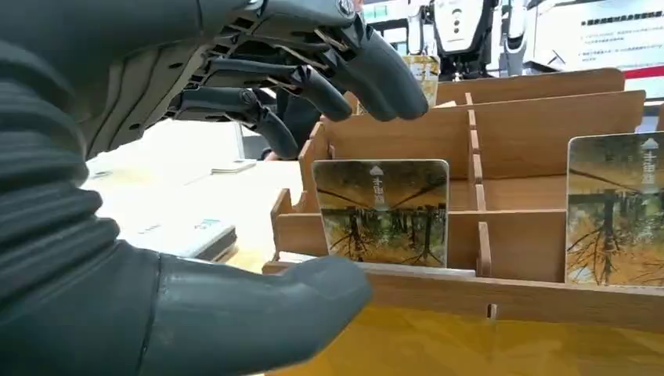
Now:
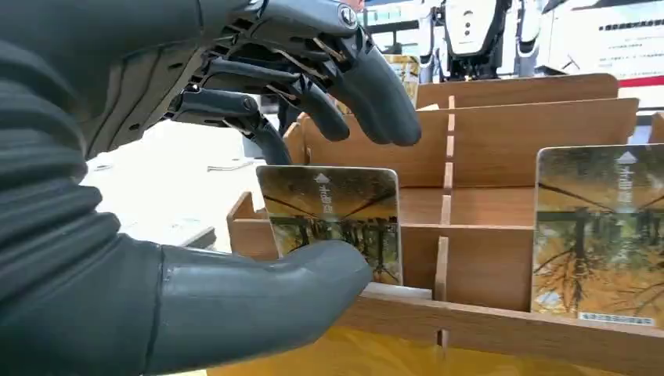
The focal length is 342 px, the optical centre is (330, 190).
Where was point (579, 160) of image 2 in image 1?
[605, 148]
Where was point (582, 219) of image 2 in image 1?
[610, 200]
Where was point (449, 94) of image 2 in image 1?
[466, 91]
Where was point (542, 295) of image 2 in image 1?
[574, 271]
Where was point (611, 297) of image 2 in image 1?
[638, 269]
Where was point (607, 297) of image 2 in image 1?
[634, 270]
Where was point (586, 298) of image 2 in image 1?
[615, 272]
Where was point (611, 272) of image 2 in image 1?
[638, 248]
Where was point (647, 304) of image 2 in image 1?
out of view
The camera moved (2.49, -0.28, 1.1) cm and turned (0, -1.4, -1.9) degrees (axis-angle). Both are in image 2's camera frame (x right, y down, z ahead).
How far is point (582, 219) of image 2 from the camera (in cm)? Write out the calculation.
In image 1: (610, 200)
Lens distortion: small
With the camera's turn undone = (610, 200) rotated by (0, 1.4, 1.9) degrees = (624, 210)
Shift in x = 624 - 582 = 42 px
Pixels from centre = 624 - 330 = 294 px
Depth = (focal length * move right - pixels from centre * move ahead) / shift = (342 * 2.49 - 294 * 1.1) / 42 = (851.58 - 323.4) / 42 = 528.18 / 42 = 12.6 cm
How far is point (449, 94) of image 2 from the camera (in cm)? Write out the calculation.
In image 1: (466, 91)
Lens distortion: small
With the camera's turn undone = (466, 91) rotated by (0, 1.4, 1.9) degrees = (479, 95)
Shift in x = 479 - 449 = 30 px
Pixels from centre = 479 - 330 = 149 px
Depth = (focal length * move right - pixels from centre * move ahead) / shift = (342 * 2.49 - 149 * 1.1) / 30 = (851.58 - 163.9) / 30 = 687.68 / 30 = 22.9 cm
